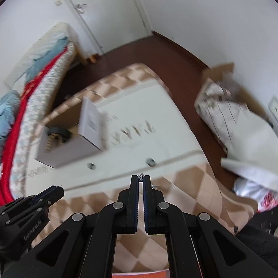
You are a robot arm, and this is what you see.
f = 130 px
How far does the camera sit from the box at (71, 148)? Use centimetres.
25.7 centimetres

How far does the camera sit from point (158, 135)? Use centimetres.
26.2 centimetres

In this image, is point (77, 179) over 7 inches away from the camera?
yes

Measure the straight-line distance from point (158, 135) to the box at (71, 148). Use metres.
0.186 metres

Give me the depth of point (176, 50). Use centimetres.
121.9 centimetres

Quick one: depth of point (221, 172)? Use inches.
21.7 inches

